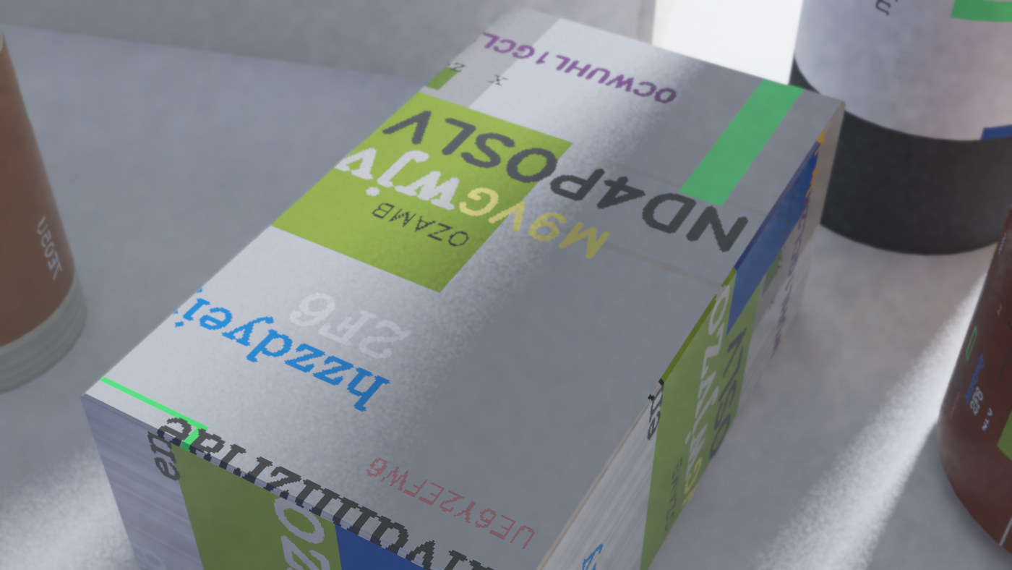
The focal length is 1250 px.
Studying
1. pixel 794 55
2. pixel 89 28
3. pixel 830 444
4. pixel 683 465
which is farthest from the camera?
pixel 89 28

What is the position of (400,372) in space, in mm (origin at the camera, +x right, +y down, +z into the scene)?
(-19, 16, 225)

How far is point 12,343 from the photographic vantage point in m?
0.304

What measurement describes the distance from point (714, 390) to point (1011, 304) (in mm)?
62

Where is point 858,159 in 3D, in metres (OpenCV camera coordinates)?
(0.096, -0.034, 0.338)

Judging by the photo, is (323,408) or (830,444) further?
(830,444)

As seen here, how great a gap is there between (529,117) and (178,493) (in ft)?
0.378

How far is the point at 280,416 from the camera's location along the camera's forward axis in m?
0.217

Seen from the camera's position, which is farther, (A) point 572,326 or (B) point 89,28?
(B) point 89,28

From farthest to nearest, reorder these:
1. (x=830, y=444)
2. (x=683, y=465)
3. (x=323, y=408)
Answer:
(x=830, y=444)
(x=683, y=465)
(x=323, y=408)

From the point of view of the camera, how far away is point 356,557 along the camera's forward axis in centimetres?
20.5

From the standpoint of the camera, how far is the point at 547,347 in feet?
0.753

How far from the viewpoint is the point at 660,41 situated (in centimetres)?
42.0

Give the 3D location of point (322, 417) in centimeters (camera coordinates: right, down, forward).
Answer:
(-3.2, 2.3, 21.7)

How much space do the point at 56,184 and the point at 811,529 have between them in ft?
0.787

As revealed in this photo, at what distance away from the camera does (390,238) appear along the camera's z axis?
25.2 centimetres

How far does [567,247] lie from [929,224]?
13.9cm

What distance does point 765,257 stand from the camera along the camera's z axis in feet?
0.879

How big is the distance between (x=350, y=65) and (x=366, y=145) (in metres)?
0.151

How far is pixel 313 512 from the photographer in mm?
203

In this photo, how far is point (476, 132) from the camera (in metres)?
0.279

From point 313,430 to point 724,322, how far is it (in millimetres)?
88

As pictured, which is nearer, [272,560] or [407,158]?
[272,560]
